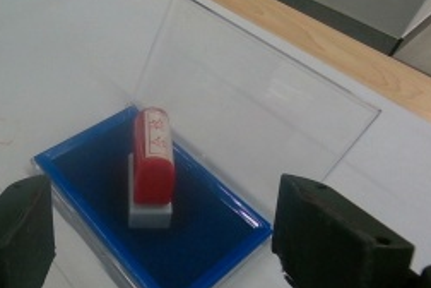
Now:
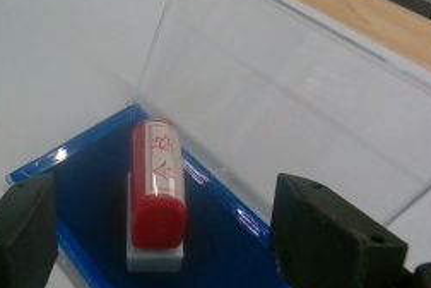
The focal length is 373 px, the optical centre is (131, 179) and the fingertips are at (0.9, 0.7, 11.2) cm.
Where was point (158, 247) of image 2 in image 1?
[153, 203]
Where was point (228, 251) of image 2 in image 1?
[206, 213]
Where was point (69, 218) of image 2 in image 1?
[82, 189]
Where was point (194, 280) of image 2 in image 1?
[179, 233]
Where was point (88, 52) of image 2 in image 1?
[91, 66]
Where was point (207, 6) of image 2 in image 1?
[190, 31]
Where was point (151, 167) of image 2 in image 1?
[149, 139]
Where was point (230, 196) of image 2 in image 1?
[207, 174]
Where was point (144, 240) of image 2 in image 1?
[143, 196]
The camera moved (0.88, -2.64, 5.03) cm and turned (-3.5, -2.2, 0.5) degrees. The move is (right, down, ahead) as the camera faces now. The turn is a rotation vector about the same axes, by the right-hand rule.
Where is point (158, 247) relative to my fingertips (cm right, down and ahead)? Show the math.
Same point in image 1: (153, 203)
Lens distortion: small
With the camera's turn undone = (153, 203) rotated by (3.5, 2.2, -0.5) degrees = (167, 180)
Shift in y = 180 − 247 = -67 px
Pixels from centre = 180 − 179 = 1 px
Depth = (focal length × move down − pixels from centre × move ahead) ÷ shift = (373 × (-2.64) − 1 × 5.03) ÷ (-67) = (-984.72 − 5.03) ÷ (-67) = -989.75 ÷ (-67) = 14.8 cm
Right of the camera = (x − centre x) × depth ÷ focal length = (158 − 131) × 14.8 ÷ 373 = 1.1 cm
Down from the camera = (y − centre y) × depth ÷ focal length = (247 − 179) × 14.8 ÷ 373 = 2.7 cm
From the fingertips = (right, down, depth) − fingertips = (1.1, 2.7, 14.8) − (0.9, 0.7, 11.2) = (0.2, 2.0, 3.6) cm
If I closed now, would that point be between the fingertips? no
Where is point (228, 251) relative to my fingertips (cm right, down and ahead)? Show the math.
Same point in image 1: (206, 213)
Lens distortion: small
With the camera's turn undone = (206, 213) rotated by (3.5, 2.2, -0.5) degrees = (221, 190)
Shift in y = 190 − 251 = -61 px
Pixels from centre = 190 − 179 = 11 px
Depth = (focal length × move down − pixels from centre × move ahead) ÷ shift = (373 × (-2.64) − 11 × 5.03) ÷ (-61) = (-984.72 − 55.33) ÷ (-61) = -1040.05 ÷ (-61) = 17.1 cm
Right of the camera = (x − centre x) × depth ÷ focal length = (228 − 131) × 17.1 ÷ 373 = 4.4 cm
Down from the camera = (y − centre y) × depth ÷ focal length = (251 − 179) × 17.1 ÷ 373 = 3.3 cm
From the fingertips = (right, down, depth) − fingertips = (4.4, 3.3, 17.1) − (0.9, 0.7, 11.2) = (3.5, 2.6, 5.9) cm
If I closed now, would that point be between the fingertips? no
